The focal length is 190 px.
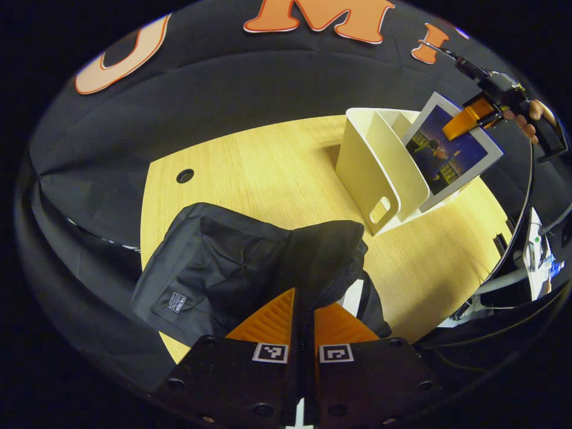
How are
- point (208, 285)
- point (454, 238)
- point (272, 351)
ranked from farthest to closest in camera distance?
1. point (454, 238)
2. point (208, 285)
3. point (272, 351)

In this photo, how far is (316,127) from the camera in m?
0.61

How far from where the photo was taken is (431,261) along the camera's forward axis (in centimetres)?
36.7

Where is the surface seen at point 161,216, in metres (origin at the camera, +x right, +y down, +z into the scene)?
(-0.348, 0.004, 0.449)

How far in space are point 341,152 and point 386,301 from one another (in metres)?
0.41

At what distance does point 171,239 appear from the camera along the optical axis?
0.34 meters

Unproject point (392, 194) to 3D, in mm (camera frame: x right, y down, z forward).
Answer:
(187, -41, 297)

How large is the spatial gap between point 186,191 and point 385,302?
1.959ft

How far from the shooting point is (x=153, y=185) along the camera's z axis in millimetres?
506

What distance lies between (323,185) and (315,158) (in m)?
0.11

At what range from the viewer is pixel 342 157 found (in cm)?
44.1

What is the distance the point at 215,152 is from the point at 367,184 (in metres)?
0.47

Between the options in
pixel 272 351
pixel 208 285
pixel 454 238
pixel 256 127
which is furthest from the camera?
pixel 256 127

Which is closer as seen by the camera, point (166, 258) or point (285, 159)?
point (166, 258)

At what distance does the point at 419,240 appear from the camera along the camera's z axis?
398mm

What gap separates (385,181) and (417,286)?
0.29 m

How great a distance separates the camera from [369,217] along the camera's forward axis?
1.335 feet

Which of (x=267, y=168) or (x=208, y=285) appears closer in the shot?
(x=208, y=285)

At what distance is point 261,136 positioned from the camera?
1.933 feet

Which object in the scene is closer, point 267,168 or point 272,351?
point 272,351

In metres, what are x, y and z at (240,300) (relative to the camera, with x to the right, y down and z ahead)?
(-0.085, 0.174, 0.305)

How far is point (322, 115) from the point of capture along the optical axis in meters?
0.62

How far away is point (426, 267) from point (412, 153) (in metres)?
0.32
